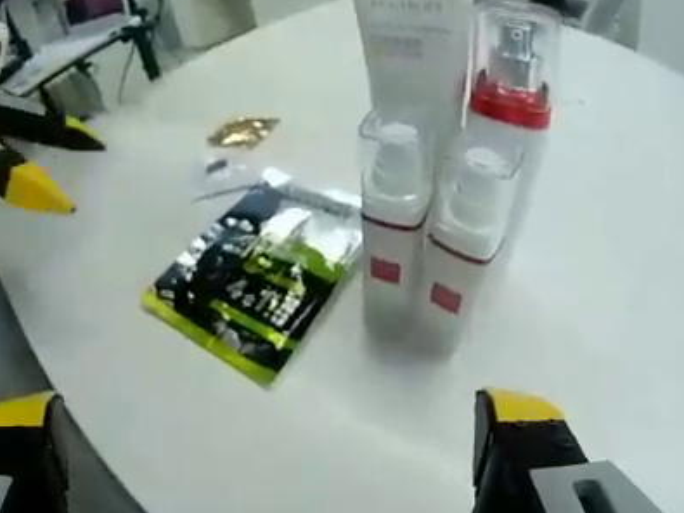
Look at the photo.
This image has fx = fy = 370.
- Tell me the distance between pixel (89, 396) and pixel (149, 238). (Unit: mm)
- 147mm
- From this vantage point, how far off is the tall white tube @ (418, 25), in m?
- 0.13m
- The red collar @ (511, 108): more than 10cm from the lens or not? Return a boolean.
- true
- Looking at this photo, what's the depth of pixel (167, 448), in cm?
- 17cm
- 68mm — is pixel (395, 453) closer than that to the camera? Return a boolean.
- false
